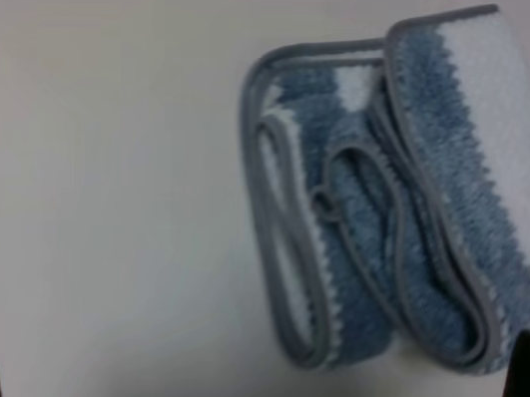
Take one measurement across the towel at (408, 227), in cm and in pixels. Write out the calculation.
Physical span ≈ 18.4 cm
Edges: (373, 40), (433, 358)
Apparent span = √((433 - 373)² + (358 - 40)²) = 324 px
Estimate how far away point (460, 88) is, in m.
0.321
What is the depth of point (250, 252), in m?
0.331
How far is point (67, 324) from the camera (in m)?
0.292
